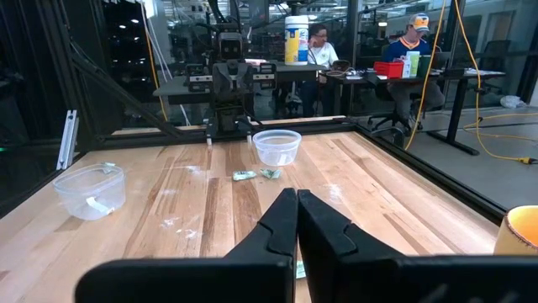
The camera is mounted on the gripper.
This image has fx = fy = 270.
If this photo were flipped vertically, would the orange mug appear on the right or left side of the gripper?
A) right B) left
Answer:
A)
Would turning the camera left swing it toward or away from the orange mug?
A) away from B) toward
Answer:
A)
